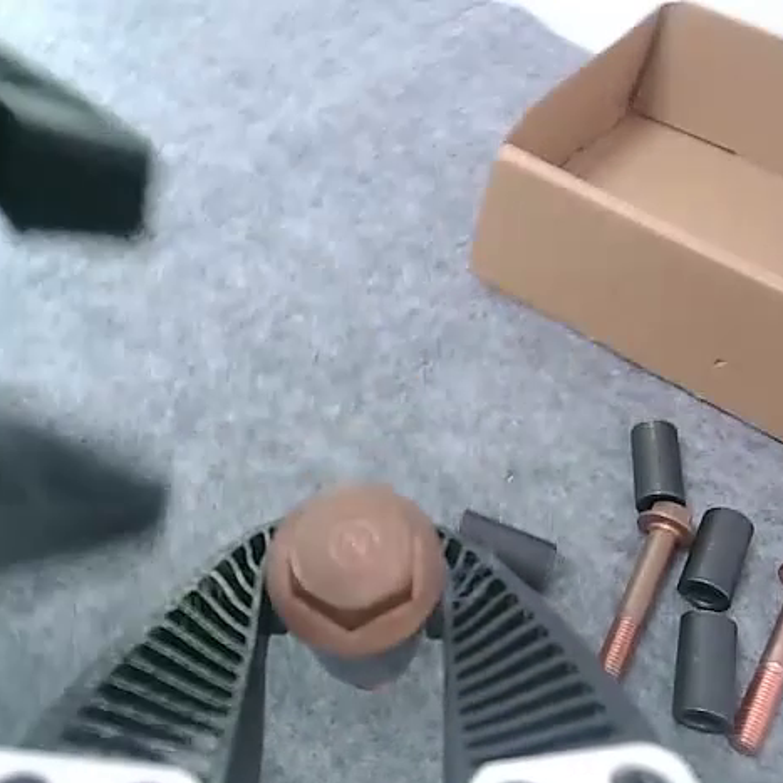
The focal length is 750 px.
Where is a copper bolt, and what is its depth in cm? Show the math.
Location: (352, 560)
Endpoints: (290, 513), (421, 628)
Apparent size = √((421 - 290)² + (628 - 513)²) = 174 px
Physical size ≈ 2.5 cm
Depth = focal length · physical size / apparent size = 750 · 2.5 / 174 = 10.8 cm
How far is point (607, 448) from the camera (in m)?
0.30
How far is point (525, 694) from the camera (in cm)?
8.9
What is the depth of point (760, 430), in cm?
31.5
